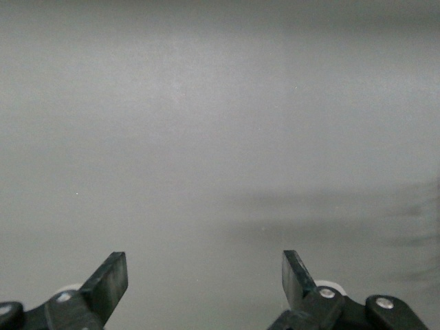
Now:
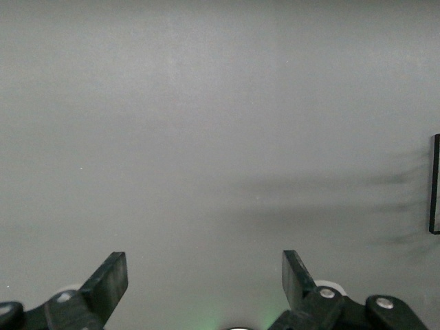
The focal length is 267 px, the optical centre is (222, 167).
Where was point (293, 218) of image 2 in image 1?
[301, 250]
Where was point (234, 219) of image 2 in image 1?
[237, 250]
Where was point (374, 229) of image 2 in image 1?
[387, 263]
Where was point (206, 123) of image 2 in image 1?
[210, 149]
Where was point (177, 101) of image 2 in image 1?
[180, 125]
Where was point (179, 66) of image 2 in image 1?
[183, 90]
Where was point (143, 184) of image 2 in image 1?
[142, 211]
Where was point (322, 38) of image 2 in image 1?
[332, 64]
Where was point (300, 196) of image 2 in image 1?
[309, 227]
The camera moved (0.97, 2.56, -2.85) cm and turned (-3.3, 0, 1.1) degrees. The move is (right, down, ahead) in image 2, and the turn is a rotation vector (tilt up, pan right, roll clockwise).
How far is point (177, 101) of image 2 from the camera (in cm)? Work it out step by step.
Same point in image 1: (180, 125)
Lens distortion: small
With the camera's turn undone = (180, 125) rotated by (3.3, 0, -1.1) degrees = (179, 110)
Shift in y = 110 − 101 = 9 px, too small to triangulate
Depth ≈ 55.9 cm
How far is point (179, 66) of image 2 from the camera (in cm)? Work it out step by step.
Same point in image 1: (183, 90)
Lens distortion: small
With the camera's turn undone = (183, 90) rotated by (3.3, 0, -1.1) degrees = (181, 74)
Shift in y = 74 − 66 = 8 px, too small to triangulate
Depth ≈ 54.5 cm
